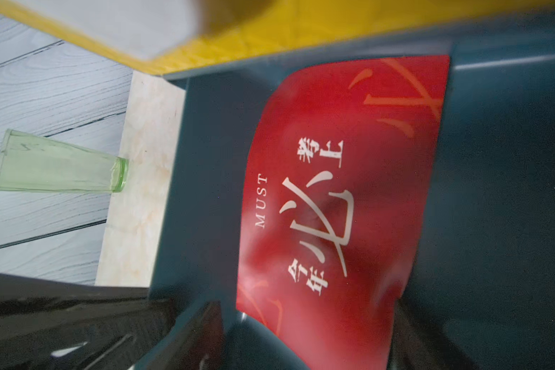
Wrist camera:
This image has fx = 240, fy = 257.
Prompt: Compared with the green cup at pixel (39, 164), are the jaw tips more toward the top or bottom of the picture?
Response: Bottom

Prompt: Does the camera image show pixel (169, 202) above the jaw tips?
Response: Yes

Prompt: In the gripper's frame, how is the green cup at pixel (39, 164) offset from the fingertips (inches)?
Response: 14.8 in left, 2.3 in down and 9.2 in forward

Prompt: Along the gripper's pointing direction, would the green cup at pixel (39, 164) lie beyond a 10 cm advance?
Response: Yes

